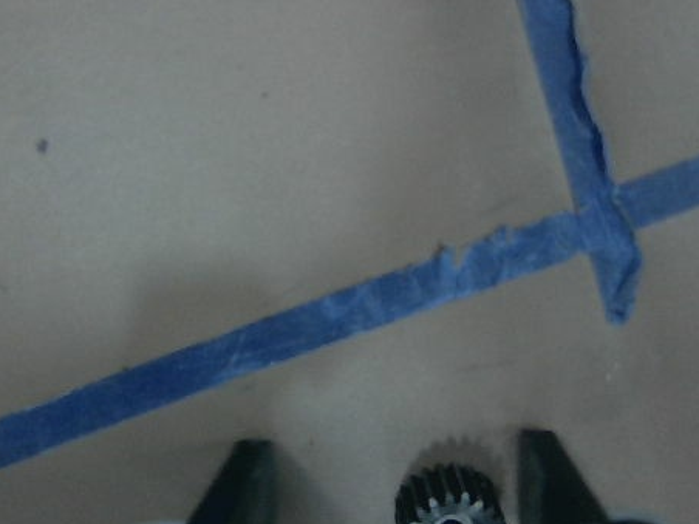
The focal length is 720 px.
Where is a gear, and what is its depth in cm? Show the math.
Location: (447, 512)
Edge pixels: (396, 522), (504, 522)
Size in the image = 504 - 396 = 108 px
True size ~ 2.2 cm
Distance from the camera = focal length * true size / size in the image = 720 * 2.2 / 108 = 14.7 cm
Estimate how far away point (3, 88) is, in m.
0.127
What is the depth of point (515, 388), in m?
0.148
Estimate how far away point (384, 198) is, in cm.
13.6
